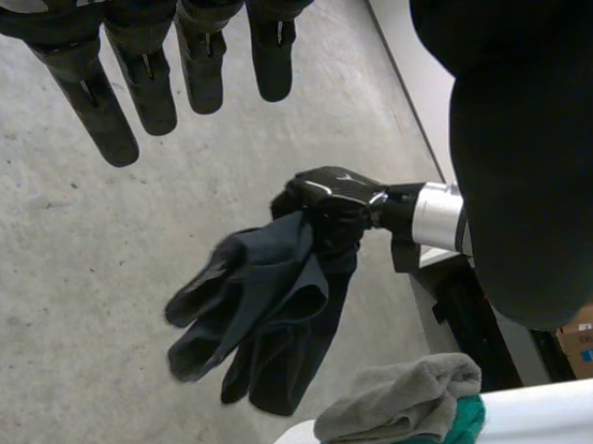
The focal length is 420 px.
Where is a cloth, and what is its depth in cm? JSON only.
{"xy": [398, 402], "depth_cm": 55.0}
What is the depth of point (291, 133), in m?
1.359
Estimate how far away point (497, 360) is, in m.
1.802
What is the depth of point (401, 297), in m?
1.603
